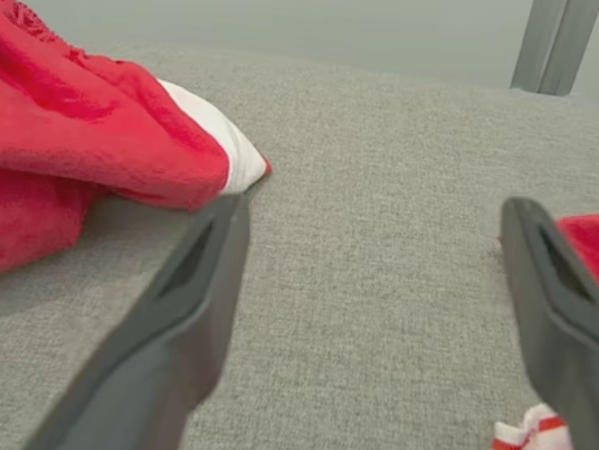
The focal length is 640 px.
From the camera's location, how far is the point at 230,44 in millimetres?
752

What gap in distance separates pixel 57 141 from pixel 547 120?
0.30 meters

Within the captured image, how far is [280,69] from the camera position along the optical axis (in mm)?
433

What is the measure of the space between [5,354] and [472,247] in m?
0.19

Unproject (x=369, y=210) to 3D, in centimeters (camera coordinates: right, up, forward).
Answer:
(3.3, 0.7, 29.7)

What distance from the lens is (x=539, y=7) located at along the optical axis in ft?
2.23

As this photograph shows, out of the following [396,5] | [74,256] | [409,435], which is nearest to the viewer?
[409,435]

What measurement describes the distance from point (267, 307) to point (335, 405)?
0.05m

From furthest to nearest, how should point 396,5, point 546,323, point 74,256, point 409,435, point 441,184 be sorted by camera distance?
point 396,5
point 441,184
point 74,256
point 409,435
point 546,323

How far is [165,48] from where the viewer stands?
17.99 inches

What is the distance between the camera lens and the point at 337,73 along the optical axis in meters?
0.44

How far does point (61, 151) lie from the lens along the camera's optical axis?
0.22 m

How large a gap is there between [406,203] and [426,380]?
10.2cm

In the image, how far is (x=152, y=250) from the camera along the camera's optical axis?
0.27m

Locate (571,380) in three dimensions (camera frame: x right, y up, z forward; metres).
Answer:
(0.033, -0.019, 0.076)

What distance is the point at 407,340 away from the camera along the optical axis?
0.24 m

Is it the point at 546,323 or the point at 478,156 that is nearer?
the point at 546,323

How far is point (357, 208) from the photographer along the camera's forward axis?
0.30 meters

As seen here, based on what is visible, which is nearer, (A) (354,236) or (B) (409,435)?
(B) (409,435)

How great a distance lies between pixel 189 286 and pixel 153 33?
0.73 m

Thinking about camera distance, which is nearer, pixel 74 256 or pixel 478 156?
pixel 74 256

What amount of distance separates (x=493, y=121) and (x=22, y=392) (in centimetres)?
29.7

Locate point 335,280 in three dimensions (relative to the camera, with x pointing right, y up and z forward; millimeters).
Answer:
(15, -22, 260)
